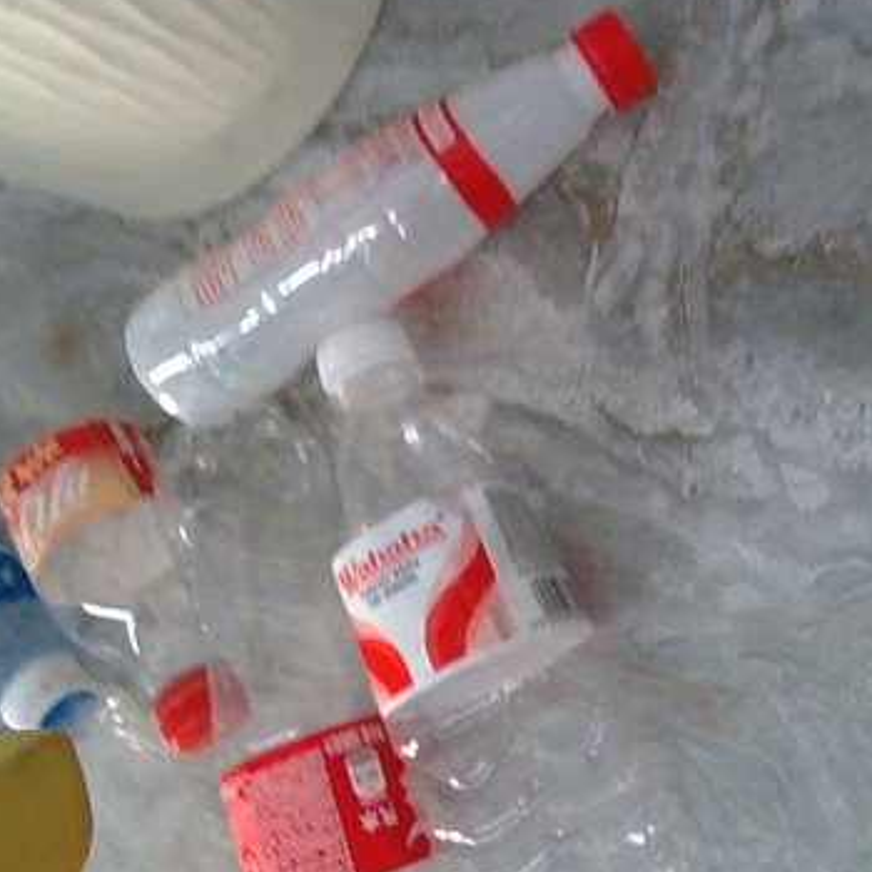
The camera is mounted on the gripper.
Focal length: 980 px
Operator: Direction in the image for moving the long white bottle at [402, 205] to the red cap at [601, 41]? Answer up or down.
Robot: Up.
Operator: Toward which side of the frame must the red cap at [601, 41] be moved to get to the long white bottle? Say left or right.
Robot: Left.
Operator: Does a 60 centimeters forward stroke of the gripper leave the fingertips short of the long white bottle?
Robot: Nope.
